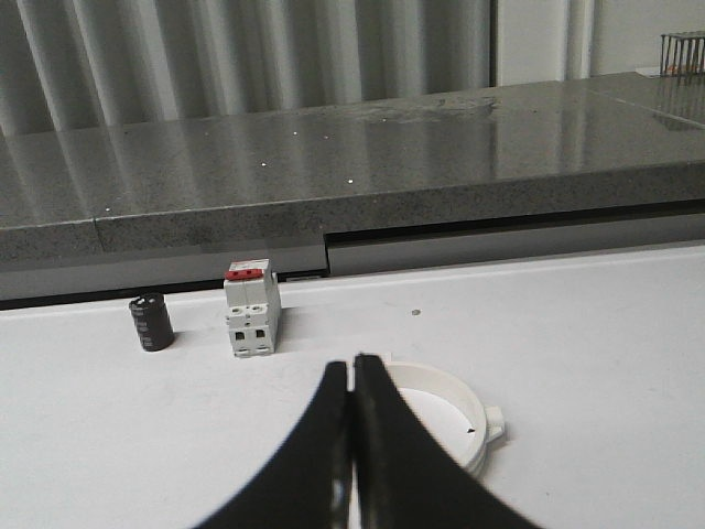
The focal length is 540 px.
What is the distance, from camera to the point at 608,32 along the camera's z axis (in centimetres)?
104.5

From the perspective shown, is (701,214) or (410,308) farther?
(701,214)

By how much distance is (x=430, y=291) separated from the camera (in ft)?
1.803

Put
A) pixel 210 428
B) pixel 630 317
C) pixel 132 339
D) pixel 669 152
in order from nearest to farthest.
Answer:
1. pixel 210 428
2. pixel 630 317
3. pixel 132 339
4. pixel 669 152

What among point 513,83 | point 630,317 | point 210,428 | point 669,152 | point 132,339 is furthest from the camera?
point 513,83

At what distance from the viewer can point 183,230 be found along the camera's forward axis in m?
0.557

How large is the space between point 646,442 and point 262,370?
283 mm

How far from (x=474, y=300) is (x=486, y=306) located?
16 millimetres

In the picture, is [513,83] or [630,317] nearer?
[630,317]

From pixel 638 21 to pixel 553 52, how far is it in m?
0.166

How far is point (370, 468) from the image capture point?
8.1cm

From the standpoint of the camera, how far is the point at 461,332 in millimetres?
479

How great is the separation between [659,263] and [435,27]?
2.175 feet

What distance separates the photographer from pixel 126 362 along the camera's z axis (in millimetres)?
488

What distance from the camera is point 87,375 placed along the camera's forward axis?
1.560 ft

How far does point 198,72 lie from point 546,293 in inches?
33.42

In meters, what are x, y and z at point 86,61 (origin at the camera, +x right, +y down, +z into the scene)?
(-0.514, -0.373, 1.072)

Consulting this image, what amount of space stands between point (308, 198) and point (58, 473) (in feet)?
1.030

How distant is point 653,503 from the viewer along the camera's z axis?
1.002ft

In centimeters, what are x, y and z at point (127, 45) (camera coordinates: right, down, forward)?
(-43.2, -40.1, 106.6)

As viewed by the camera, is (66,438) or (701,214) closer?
(66,438)

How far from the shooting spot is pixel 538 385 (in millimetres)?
406

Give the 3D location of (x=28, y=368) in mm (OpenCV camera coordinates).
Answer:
(-289, 105, 494)
